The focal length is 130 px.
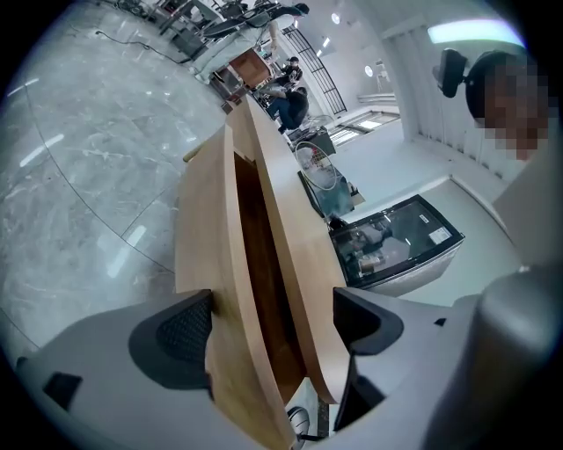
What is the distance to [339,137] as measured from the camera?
4.23m

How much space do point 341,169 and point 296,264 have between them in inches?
111.33

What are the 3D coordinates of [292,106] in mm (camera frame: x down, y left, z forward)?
(-2126, -237, 1943)

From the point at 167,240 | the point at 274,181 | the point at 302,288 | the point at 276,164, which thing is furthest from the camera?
the point at 167,240

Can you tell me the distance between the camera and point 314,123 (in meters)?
6.07

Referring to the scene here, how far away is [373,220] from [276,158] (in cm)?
67.9

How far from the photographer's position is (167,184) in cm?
45.2

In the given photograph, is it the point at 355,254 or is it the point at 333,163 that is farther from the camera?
the point at 333,163

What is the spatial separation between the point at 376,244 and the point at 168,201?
970 mm

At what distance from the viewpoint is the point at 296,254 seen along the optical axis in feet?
0.48

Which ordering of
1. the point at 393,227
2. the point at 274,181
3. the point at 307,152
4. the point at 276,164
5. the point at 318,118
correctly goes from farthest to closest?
the point at 318,118, the point at 307,152, the point at 393,227, the point at 276,164, the point at 274,181

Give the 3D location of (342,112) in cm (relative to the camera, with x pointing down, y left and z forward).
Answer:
(-579.2, -329.8, 534.0)

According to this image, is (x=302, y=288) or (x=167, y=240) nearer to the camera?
(x=302, y=288)

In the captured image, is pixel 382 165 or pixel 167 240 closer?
pixel 167 240

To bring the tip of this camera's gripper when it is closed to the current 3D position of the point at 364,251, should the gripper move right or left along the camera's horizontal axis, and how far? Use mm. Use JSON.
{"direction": "right", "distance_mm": 429}

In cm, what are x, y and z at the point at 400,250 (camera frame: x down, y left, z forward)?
(12.4, -56.3, 48.4)

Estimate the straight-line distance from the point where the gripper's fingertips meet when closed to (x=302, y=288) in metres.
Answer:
0.02

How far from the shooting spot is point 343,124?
498.9cm

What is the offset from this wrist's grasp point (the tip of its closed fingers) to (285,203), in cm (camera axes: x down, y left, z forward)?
(-8.2, -0.1, 7.8)

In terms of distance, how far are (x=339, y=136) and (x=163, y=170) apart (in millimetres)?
5679

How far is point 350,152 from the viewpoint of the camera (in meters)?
2.63

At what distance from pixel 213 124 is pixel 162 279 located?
4.103 feet

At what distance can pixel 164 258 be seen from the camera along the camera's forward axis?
1.171 ft

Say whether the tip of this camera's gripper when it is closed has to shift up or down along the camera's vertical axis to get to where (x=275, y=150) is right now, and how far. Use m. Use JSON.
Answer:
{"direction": "up", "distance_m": 0.235}

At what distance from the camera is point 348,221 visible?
167.2cm

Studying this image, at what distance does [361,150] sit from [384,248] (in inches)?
113.07

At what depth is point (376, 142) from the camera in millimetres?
2295
